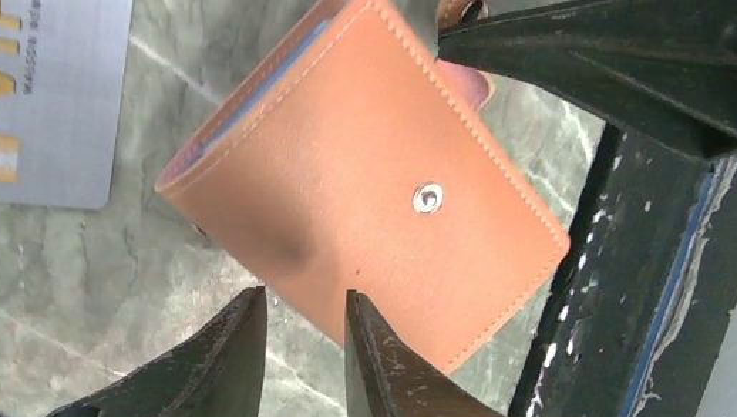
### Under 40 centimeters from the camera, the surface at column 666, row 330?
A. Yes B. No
A. Yes

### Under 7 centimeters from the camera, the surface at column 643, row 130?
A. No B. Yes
A. No

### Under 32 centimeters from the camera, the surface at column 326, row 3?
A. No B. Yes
B. Yes

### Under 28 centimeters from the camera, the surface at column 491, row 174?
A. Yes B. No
A. Yes

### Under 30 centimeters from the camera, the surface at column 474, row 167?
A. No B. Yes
B. Yes

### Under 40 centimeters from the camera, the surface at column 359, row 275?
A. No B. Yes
B. Yes

